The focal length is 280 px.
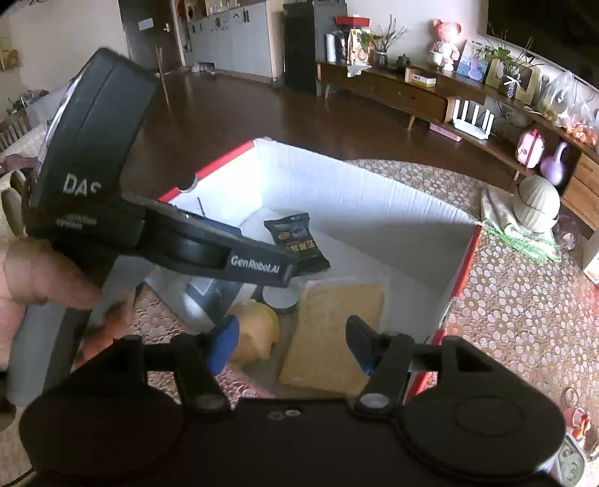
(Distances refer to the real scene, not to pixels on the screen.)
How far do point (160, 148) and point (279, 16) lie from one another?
5.718ft

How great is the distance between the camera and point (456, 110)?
4.333 ft

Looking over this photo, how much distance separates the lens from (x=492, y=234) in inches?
13.51

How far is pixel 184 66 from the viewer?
152.10 inches

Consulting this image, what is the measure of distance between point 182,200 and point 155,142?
2034 millimetres

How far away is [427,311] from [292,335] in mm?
147

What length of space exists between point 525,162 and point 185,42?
5069 millimetres

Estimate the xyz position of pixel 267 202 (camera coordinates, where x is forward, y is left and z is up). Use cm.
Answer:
(38.6, 3.8, 7.6)

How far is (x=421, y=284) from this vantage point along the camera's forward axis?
0.29 metres

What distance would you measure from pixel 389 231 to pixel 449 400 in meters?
0.25

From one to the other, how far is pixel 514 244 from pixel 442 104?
1.44 metres

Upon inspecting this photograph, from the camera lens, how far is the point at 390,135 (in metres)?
1.62

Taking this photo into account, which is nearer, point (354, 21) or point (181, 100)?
point (354, 21)

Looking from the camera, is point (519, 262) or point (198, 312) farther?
point (519, 262)

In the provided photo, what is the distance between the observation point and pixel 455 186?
42.0cm

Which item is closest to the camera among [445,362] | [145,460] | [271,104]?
[145,460]

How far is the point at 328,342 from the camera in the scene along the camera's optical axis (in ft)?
0.72

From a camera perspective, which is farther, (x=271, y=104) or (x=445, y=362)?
(x=271, y=104)

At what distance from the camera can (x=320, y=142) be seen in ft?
5.21

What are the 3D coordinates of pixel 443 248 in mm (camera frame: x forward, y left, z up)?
(246, -146, 8)

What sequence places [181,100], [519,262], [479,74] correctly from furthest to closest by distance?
1. [181,100]
2. [479,74]
3. [519,262]

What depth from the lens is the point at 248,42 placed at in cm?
240.6

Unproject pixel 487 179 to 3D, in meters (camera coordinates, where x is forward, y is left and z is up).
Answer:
(1.273, -1.100, 0.439)
